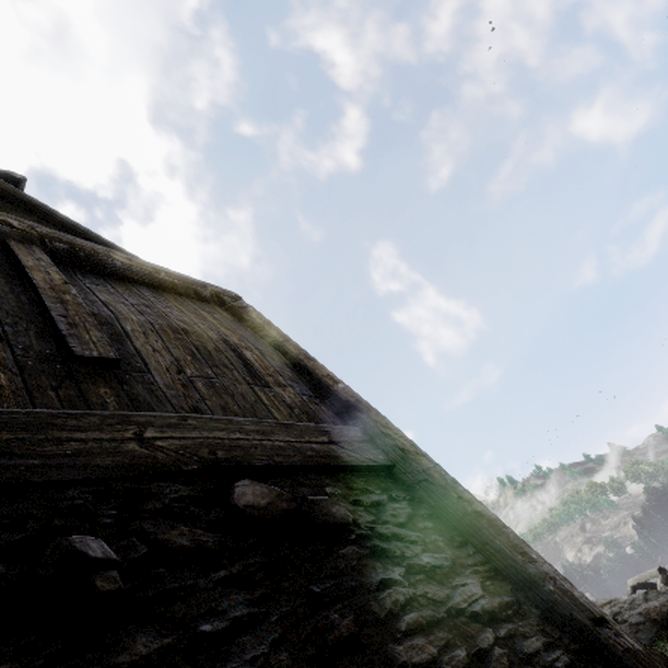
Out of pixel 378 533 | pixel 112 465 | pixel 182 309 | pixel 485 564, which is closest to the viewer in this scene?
pixel 112 465

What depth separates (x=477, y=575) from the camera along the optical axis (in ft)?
8.65

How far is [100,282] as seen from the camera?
3.74m

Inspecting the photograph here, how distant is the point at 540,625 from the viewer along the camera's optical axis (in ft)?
8.15

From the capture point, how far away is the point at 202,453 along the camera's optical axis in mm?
2280

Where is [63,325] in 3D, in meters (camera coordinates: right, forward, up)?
(-1.49, 2.59, 0.04)

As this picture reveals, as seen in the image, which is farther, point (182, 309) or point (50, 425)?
point (182, 309)

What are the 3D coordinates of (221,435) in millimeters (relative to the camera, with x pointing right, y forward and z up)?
(-603, 2519, -551)

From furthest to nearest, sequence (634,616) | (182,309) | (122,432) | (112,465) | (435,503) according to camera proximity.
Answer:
(634,616)
(182,309)
(435,503)
(122,432)
(112,465)

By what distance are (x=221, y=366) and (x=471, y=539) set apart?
199 cm

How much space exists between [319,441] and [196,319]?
62.1 inches

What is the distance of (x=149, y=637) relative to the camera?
4.56 ft

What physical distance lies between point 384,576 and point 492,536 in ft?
3.49

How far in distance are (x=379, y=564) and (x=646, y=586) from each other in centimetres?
3579

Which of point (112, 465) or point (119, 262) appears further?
point (119, 262)

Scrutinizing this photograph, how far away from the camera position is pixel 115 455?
198 cm

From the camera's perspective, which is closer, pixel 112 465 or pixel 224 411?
pixel 112 465

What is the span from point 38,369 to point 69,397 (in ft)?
0.79

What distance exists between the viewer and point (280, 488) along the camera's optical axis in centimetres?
246

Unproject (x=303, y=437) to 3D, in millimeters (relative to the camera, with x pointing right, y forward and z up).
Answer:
(-197, 2992, -660)

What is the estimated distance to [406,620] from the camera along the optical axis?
6.61 feet

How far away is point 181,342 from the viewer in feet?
10.9

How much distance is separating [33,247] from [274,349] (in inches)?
78.9
